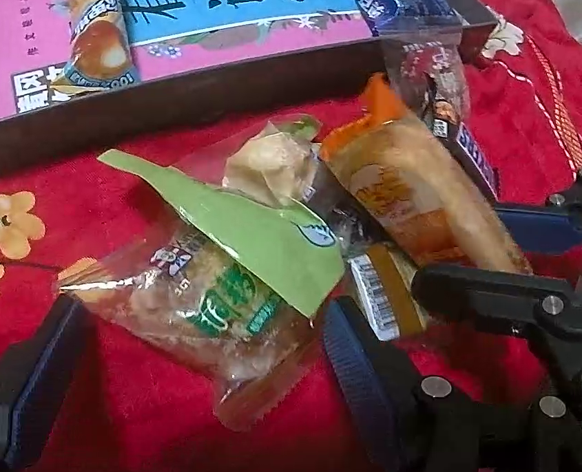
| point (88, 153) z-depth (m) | 0.138 |
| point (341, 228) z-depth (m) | 0.158 |
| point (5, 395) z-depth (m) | 0.065 |
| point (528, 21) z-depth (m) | 0.337 |
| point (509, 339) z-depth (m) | 0.171 |
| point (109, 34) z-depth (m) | 0.140 |
